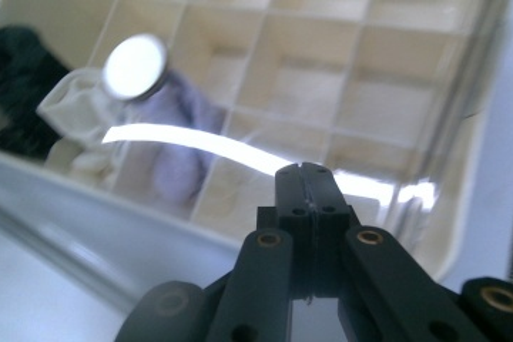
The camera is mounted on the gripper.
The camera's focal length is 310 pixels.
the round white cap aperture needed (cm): 3.7
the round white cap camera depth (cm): 15.5
